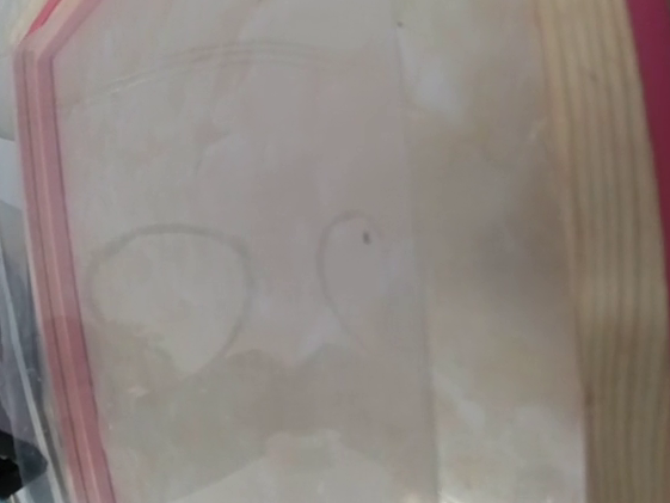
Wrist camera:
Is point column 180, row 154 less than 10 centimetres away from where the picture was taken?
no
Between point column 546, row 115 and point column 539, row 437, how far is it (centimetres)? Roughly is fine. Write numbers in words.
six centimetres
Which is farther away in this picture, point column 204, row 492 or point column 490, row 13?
point column 204, row 492
